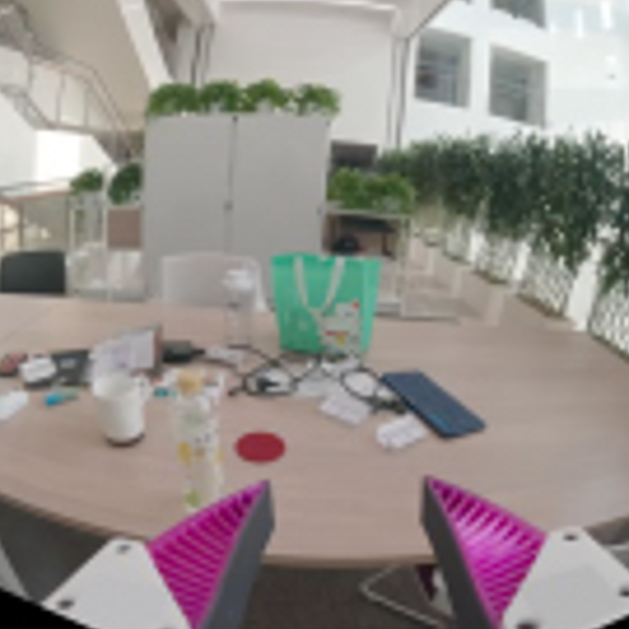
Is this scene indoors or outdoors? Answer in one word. Indoors
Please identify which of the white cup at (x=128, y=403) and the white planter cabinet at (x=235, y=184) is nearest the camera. the white cup
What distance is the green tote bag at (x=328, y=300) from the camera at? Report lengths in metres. about 1.00 m
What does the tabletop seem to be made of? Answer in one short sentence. It seems to be made of wood or a wood-look laminate.
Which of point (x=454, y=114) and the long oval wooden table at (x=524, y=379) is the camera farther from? point (x=454, y=114)
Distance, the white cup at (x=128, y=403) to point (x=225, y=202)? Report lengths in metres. about 2.83 m
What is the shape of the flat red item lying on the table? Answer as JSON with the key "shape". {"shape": "round"}
